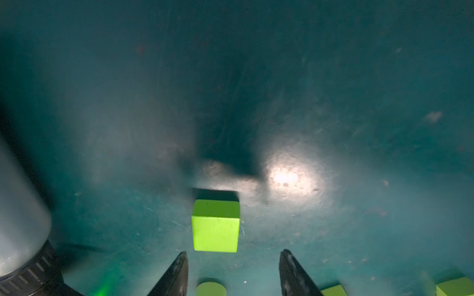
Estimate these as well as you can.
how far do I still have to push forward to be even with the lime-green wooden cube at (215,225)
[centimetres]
1.3
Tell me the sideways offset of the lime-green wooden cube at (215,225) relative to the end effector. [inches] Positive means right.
-0.4
